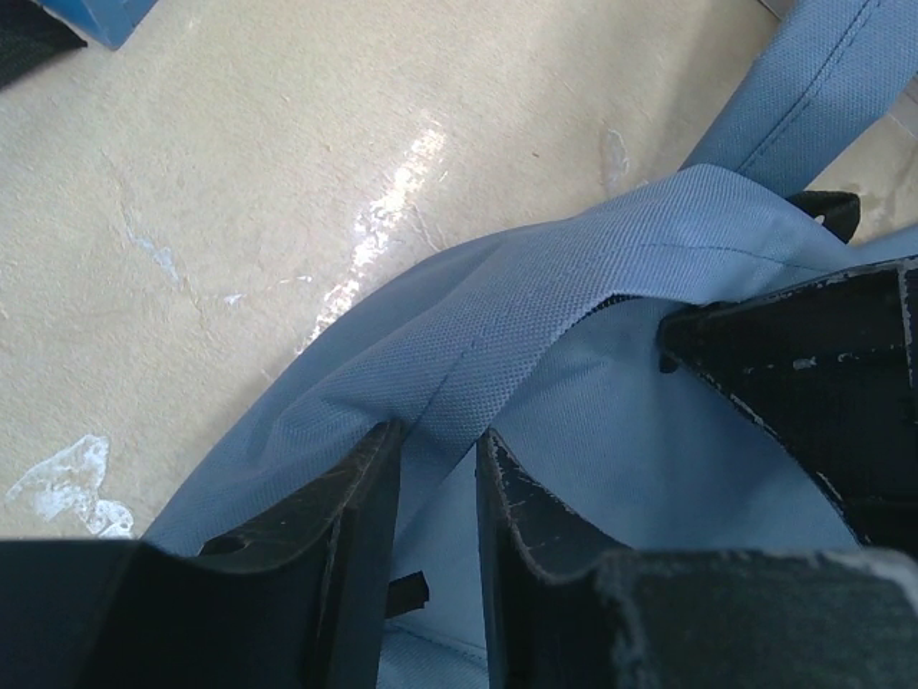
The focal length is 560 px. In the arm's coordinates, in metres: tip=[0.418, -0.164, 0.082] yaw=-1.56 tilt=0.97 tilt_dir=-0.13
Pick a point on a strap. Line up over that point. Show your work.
Strap: at (839, 61)
Where the gripper would land: (437, 441)
Error right in the image ≈ 0.118 m
Error up in the image ≈ 0.113 m
Image right, in the arm's axes = (cos(yaw), sin(yaw)) = (cos(-1.56), sin(-1.56)) = (0.011, -1.000)
Image up, in the arm's axes = (-sin(yaw), cos(yaw)) = (1.000, 0.011)
Move = error right * image right + error up * image up = 0.118 * (0.011, -1.000) + 0.113 * (1.000, 0.011) = (0.114, -0.117) m
New position = tip + move = (0.418, -0.164) + (0.114, -0.117) = (0.532, -0.281) m
Distance to move = sqrt(0.114^2 + (-0.117)^2) = 0.163 m
Lined up already (within 0.02 m)? 0.163 >= 0.02, so no
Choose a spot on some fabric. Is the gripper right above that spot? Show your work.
Fabric: at (479, 340)
Where the gripper would land: (437, 441)
Error right in the image ≈ 0.006 m
Error up in the image ≈ 0.024 m
Image right, in the arm's axes = (cos(yaw), sin(yaw)) = (cos(-1.56), sin(-1.56)) = (0.011, -1.000)
Image up, in the arm's axes = (-sin(yaw), cos(yaw)) = (1.000, 0.011)
Move = error right * image right + error up * image up = 0.006 * (0.011, -1.000) + 0.024 * (1.000, 0.011) = (0.024, -0.006) m
New position = tip + move = (0.418, -0.164) + (0.024, -0.006) = (0.442, -0.170) m
Distance to move = sqrt(0.024^2 + (-0.006)^2) = 0.025 m
Lined up (within 0.02 m)? 0.025 >= 0.02, so no
